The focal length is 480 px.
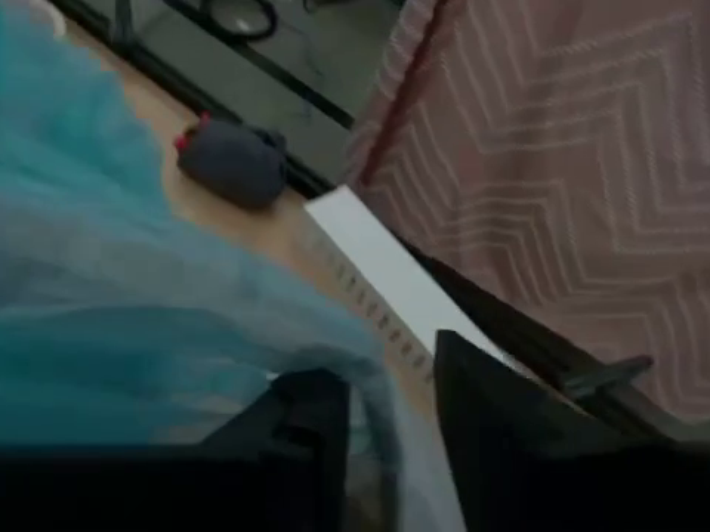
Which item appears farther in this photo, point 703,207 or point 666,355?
point 666,355

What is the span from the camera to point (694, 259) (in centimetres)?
93.0

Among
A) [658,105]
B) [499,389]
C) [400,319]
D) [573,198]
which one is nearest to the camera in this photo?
[499,389]

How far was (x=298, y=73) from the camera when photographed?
1705 millimetres

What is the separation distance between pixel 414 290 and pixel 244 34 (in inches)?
64.70

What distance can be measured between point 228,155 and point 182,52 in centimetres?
140.2

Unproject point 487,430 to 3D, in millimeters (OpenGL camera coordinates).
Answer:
(20, -25, -73)

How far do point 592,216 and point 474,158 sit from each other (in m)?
0.269

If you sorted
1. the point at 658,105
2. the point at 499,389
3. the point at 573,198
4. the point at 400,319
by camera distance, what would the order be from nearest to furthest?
the point at 499,389 < the point at 400,319 < the point at 658,105 < the point at 573,198

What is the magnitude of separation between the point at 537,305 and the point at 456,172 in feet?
1.308

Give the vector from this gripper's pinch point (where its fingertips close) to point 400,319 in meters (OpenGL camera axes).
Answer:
(0.028, -0.023, -0.270)

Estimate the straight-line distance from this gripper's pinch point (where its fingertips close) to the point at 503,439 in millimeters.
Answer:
45

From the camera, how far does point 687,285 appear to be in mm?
983

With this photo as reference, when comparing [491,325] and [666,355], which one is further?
[666,355]

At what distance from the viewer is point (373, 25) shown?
2033 mm

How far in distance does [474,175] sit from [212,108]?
73.7 centimetres

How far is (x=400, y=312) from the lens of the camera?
0.379 metres

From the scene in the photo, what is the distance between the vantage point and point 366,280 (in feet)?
1.271

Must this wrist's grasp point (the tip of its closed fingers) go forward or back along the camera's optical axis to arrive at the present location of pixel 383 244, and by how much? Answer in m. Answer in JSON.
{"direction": "forward", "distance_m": 0.299}

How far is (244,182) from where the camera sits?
1.375 ft

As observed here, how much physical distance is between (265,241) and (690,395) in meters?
1.077

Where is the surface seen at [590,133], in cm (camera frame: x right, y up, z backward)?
(43.5, 24.4, -89.4)

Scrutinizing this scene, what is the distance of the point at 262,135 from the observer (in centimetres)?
42.5

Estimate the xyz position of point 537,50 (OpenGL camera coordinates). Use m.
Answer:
(0.326, 0.386, -0.864)

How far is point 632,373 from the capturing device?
45.7 centimetres

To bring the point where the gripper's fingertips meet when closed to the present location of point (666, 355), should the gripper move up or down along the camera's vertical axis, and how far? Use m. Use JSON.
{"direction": "down", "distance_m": 0.181}

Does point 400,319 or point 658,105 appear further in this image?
point 658,105
